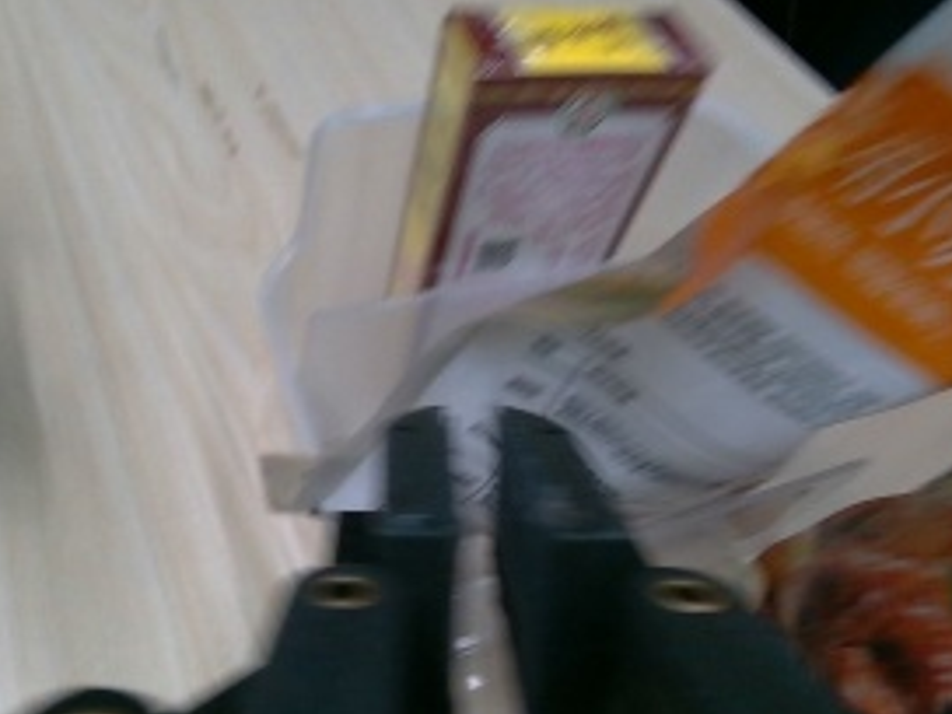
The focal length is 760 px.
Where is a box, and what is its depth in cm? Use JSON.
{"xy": [561, 92], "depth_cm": 16.4}
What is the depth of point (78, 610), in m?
0.206
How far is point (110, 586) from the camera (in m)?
0.211
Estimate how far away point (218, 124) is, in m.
0.330
